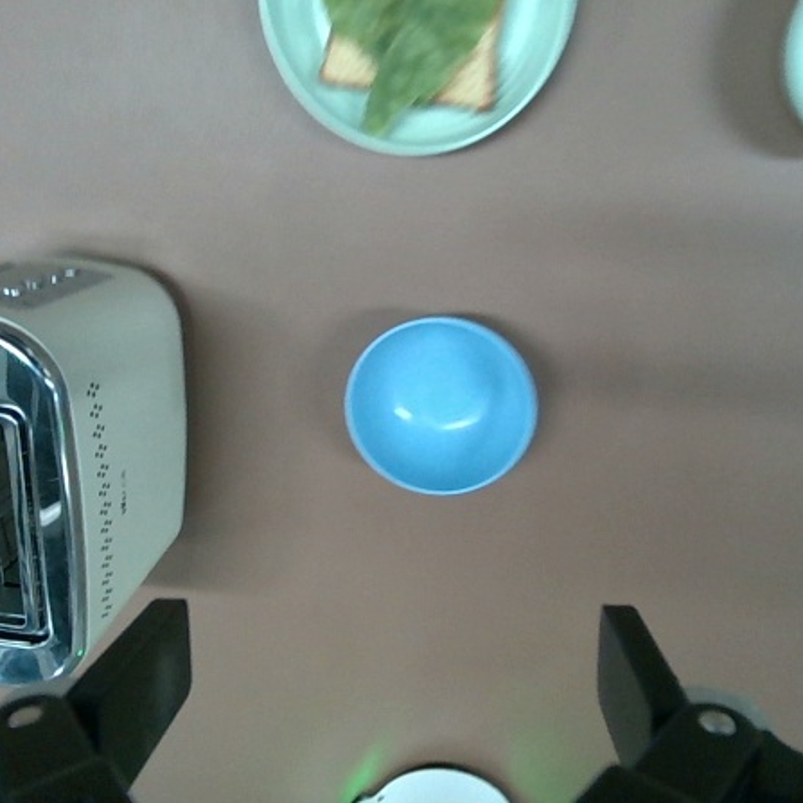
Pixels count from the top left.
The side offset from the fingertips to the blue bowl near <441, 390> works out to 1.0cm to the right.
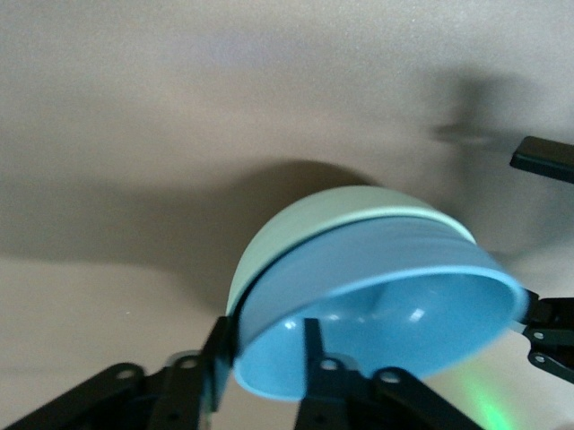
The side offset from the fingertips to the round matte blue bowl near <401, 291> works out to 7.4cm to the right.
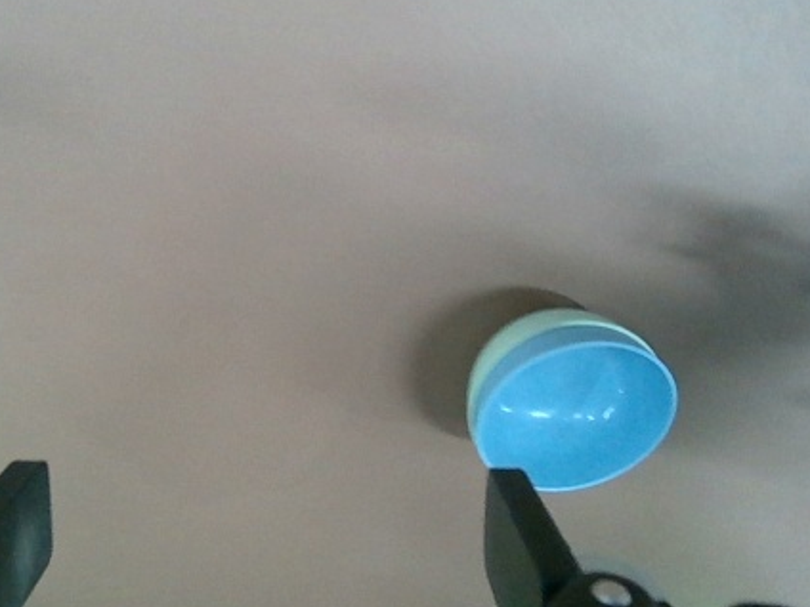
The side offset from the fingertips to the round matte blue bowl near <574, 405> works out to 19.5cm to the right.
